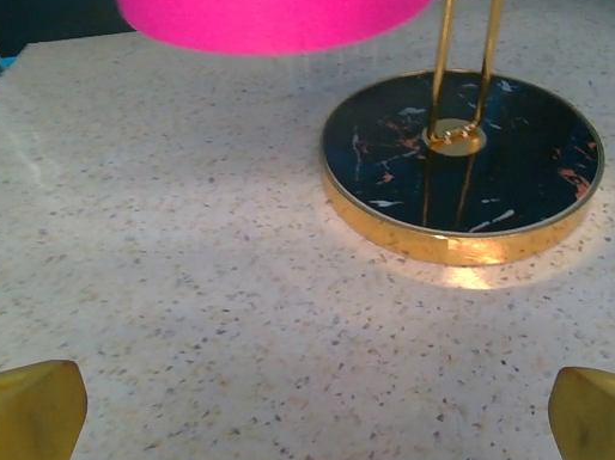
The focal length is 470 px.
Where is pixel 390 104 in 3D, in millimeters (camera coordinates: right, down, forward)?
(52, -79, 292)

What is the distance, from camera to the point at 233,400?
193mm

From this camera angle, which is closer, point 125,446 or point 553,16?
point 125,446

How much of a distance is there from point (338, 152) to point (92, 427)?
179 millimetres

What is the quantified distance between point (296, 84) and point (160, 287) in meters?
0.200

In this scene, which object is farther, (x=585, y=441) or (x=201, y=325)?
(x=201, y=325)

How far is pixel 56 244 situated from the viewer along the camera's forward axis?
0.877 feet

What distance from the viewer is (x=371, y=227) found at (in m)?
0.236

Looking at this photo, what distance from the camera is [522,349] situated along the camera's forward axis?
0.195 m

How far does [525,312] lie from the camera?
0.207 m

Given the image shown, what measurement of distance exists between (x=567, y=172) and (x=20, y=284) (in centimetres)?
29.3

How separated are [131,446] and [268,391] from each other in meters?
0.058

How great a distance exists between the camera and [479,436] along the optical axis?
17.4cm

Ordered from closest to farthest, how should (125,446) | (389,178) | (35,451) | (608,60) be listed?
(35,451)
(125,446)
(389,178)
(608,60)

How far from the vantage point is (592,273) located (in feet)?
0.713

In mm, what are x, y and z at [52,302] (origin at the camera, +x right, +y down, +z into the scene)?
(-131, 37, 238)

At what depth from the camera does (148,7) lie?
98mm

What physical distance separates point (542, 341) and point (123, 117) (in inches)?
12.50

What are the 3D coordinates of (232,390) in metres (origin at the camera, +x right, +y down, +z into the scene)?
(-0.031, 0.067, 0.197)

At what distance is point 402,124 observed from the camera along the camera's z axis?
27.7 centimetres

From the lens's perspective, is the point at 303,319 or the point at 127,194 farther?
the point at 127,194

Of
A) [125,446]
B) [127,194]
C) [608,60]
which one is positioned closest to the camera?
[125,446]

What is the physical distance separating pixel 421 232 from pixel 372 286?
0.035 metres
